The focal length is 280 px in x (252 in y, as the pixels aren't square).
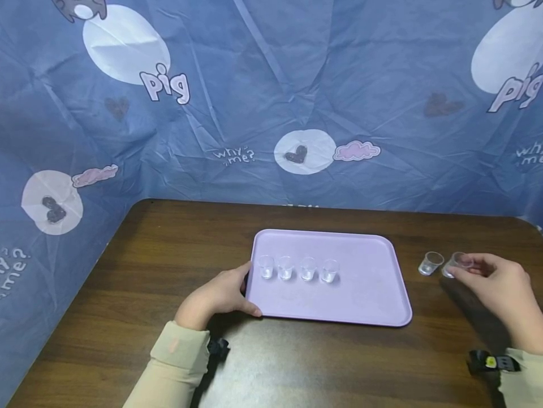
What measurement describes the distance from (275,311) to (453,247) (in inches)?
16.73

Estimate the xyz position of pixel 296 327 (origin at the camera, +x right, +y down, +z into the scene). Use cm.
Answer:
(4.5, 24.6, 51.4)

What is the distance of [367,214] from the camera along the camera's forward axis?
749 millimetres

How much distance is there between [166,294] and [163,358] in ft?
0.648

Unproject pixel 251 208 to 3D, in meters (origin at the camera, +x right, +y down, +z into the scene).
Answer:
(-0.054, 0.012, 0.760)

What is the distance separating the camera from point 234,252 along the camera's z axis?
0.637 meters

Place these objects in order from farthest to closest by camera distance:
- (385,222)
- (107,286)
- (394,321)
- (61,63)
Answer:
1. (385,222)
2. (107,286)
3. (394,321)
4. (61,63)

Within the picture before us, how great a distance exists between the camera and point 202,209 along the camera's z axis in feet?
2.431

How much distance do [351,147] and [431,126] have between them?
142 mm

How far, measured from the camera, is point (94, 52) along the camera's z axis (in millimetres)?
470

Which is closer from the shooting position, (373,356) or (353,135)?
(373,356)

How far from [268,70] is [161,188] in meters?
0.429

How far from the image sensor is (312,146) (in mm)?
578

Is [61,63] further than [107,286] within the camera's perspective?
No

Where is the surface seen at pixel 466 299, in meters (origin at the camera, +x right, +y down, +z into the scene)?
(0.374, 0.204, 0.559)

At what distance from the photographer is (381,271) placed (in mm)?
591

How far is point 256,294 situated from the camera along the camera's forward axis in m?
0.551

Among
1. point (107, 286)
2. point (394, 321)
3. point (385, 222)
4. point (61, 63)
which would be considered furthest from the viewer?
point (385, 222)

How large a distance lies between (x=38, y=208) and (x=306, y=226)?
1.748 feet

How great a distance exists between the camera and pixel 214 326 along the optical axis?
50.9cm

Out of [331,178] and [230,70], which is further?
[331,178]

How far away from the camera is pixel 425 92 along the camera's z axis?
1.573 feet

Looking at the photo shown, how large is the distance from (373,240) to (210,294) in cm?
39.2
